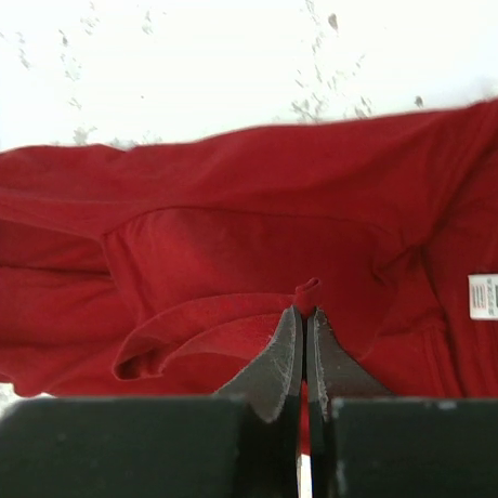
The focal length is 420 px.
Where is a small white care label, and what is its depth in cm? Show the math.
Location: (488, 297)
Opposite edges: (487, 274), (487, 319)
Size in pixels = 319 − 274 = 45 px
Real size ≈ 2.7 cm
Distance from the camera = focal length × real size ÷ size in pixels = 420 × 2.7 ÷ 45 = 25.2 cm
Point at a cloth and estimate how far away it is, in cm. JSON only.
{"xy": [136, 271], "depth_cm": 31.4}
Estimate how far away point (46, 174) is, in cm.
36.3
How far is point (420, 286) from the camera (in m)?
0.269
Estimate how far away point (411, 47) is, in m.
0.287
